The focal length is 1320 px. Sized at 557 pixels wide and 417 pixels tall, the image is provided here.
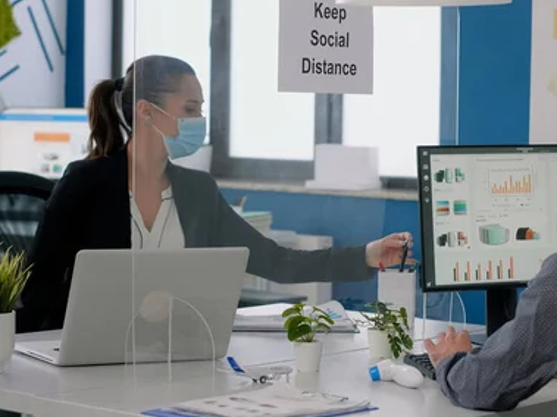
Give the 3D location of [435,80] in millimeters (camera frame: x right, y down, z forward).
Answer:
(390, -319, 3256)

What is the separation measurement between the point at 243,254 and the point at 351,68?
697 mm

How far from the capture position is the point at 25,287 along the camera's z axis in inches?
118

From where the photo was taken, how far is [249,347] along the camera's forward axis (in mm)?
2814

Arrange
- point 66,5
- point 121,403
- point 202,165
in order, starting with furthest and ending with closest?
point 66,5
point 202,165
point 121,403

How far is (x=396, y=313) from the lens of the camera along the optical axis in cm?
281

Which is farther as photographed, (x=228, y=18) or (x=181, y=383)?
(x=228, y=18)

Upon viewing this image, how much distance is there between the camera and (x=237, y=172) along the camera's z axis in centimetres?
291

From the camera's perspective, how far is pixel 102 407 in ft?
7.16

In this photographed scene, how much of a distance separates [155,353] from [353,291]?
2.26 feet

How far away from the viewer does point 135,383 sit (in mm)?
2406

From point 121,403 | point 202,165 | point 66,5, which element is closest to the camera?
point 121,403

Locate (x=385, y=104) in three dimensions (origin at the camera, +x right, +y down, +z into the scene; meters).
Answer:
(0.26, -0.25, 3.20)

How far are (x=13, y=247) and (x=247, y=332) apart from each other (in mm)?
822

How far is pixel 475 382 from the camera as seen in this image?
84.1 inches

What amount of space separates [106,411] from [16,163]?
363 centimetres

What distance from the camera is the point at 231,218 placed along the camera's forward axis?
2833 mm

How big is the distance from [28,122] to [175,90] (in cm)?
301

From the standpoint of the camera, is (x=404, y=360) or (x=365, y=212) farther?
(x=365, y=212)

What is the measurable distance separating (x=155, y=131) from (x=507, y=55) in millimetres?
2310

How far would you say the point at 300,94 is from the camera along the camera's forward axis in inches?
117

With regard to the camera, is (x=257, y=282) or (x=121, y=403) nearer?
(x=121, y=403)

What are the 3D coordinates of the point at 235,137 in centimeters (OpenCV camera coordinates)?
(-9, -16, 290)
